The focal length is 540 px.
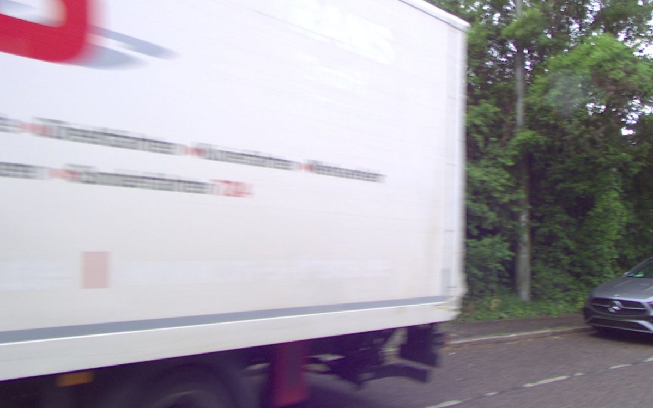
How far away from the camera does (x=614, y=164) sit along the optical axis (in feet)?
40.5

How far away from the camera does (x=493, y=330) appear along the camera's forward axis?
906 cm

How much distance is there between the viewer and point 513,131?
13.2 m

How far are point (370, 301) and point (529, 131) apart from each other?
9.41 metres

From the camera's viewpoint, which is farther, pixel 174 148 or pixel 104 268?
pixel 174 148

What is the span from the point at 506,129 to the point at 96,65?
39.8 feet

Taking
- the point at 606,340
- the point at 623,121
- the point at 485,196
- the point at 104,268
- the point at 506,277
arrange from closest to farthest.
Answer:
the point at 104,268, the point at 606,340, the point at 485,196, the point at 623,121, the point at 506,277

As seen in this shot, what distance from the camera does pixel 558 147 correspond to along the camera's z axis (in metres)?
15.1

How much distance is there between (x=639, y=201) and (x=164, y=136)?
572 inches

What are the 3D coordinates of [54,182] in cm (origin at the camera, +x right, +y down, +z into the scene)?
(-128, -10, 259)

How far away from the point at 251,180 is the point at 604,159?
1136cm

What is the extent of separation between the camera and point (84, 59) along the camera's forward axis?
2.70 metres

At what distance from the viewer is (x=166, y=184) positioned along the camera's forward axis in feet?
9.54

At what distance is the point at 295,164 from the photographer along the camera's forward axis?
3.39 meters

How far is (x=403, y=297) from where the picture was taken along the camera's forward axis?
4.11m

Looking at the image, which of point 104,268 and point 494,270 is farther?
point 494,270

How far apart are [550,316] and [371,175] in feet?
28.9

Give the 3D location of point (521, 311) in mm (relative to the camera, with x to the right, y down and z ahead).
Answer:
(4258, 2262, 11566)

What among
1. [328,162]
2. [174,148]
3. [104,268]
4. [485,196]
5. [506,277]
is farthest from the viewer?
[506,277]

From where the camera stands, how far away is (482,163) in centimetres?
1214

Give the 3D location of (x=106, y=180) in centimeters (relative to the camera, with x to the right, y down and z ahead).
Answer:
(-109, -11, 274)

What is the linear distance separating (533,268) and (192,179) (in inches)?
448

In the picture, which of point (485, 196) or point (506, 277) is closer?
point (485, 196)
